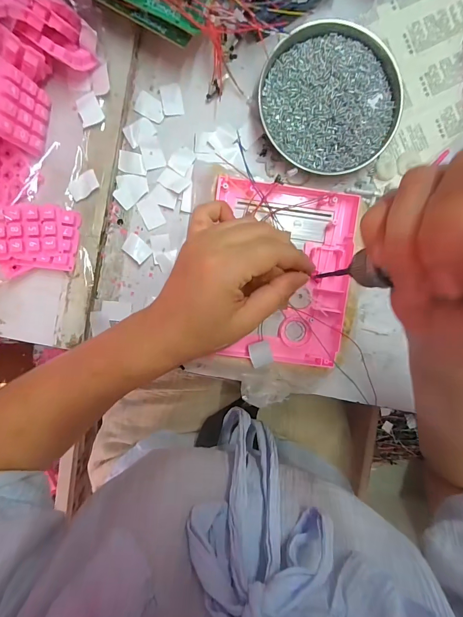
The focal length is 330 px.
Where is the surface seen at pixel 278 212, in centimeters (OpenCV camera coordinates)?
(4.3, -8.8, 30.0)

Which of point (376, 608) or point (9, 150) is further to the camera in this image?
point (9, 150)

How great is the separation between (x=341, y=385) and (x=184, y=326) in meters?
0.212

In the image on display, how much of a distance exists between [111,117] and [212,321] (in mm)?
239

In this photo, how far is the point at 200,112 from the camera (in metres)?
0.327

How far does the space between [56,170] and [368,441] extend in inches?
25.74

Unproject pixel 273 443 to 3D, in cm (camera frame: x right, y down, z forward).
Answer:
(4.0, 12.9, 31.4)

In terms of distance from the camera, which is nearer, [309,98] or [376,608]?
[376,608]

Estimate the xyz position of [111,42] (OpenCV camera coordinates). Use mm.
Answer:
(-112, -249, 306)

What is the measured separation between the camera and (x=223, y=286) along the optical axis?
0.668ft

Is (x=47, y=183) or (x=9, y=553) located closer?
(x=9, y=553)

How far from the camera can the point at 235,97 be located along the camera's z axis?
0.327 m

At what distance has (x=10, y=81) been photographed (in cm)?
27.0

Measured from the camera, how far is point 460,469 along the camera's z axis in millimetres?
256

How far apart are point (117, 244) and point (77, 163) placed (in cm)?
8.3

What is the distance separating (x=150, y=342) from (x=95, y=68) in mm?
272

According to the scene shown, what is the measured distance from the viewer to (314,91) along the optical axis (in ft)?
1.059

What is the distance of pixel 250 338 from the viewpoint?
1.048 ft

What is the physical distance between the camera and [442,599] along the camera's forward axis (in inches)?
8.23

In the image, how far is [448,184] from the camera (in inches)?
4.52

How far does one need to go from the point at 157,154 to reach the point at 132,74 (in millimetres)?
75
